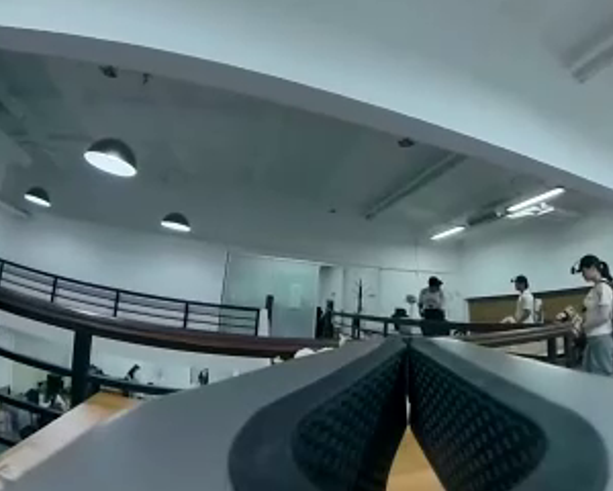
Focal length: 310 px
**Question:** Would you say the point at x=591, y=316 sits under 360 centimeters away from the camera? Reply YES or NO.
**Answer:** YES

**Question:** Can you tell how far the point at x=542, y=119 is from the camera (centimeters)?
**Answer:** 169.7 centimeters

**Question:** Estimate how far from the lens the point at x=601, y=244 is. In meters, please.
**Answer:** 3.322 meters

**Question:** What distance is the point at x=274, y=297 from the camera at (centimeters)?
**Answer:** 624.1 centimeters

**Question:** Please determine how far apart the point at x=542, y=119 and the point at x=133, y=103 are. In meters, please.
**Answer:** 4.121 meters

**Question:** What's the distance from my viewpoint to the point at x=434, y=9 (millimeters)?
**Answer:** 1659 millimeters

